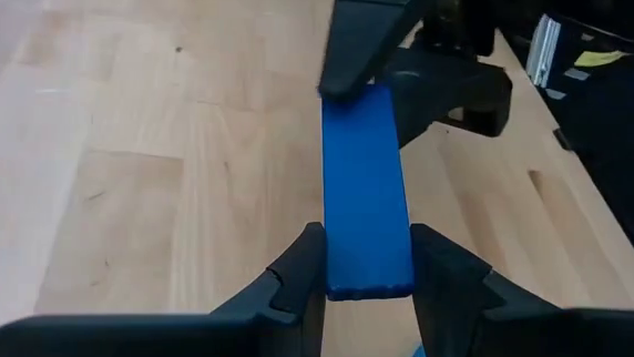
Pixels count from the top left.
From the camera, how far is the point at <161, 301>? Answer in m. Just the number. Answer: 0.157
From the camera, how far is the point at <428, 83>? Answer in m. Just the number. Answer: 0.154
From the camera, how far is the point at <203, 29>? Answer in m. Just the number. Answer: 0.268
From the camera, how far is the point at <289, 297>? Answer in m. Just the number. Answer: 0.064
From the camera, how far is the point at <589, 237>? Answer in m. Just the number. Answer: 0.288
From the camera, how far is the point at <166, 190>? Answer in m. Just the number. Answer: 0.187
